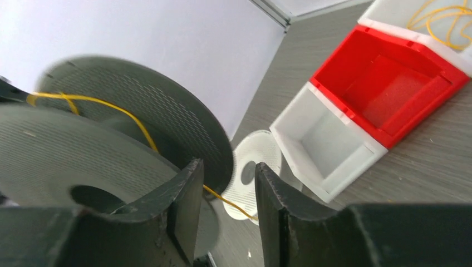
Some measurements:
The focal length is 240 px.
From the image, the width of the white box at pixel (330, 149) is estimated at 120 millimeters.
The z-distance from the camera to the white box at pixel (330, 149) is 445 millimeters.
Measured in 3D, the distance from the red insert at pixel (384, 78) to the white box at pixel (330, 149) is 152 millimeters.
